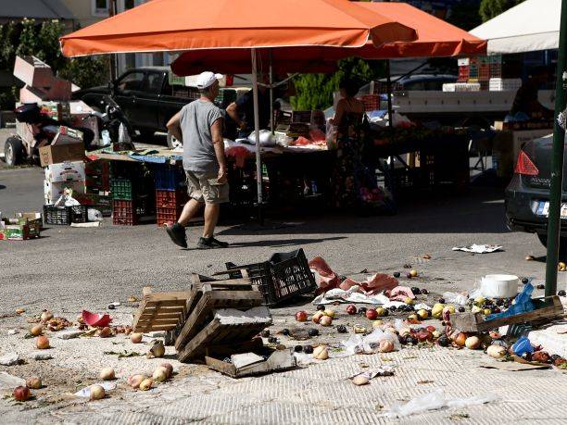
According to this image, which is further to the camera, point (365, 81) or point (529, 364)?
point (365, 81)

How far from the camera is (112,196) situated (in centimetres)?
1357

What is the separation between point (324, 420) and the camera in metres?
5.34

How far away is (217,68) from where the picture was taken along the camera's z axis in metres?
16.3

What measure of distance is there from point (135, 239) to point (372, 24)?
381cm

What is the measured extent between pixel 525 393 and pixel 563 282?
357 centimetres

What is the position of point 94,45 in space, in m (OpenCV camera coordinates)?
(-2.29, -2.01, 12.14)

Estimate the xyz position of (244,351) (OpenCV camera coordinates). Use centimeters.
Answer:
(-26, 90, 655)

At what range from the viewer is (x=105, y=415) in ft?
18.0

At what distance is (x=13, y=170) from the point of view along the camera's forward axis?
21.1m

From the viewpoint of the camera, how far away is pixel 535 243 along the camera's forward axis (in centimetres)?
1142

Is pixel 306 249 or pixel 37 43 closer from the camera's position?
pixel 306 249

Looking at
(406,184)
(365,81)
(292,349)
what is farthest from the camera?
(365,81)

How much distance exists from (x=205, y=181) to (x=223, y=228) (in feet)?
6.54

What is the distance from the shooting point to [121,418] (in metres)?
5.44

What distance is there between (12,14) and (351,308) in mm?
23348

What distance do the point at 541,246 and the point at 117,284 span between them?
476 cm

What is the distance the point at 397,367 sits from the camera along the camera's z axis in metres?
6.38

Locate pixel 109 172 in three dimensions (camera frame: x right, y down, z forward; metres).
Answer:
(-2.42, -0.56, 14.03)

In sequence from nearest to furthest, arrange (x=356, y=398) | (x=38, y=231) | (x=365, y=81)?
(x=356, y=398)
(x=38, y=231)
(x=365, y=81)

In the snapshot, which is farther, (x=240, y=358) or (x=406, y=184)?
(x=406, y=184)

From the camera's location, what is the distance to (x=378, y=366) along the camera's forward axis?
642cm

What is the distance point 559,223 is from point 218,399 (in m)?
3.00
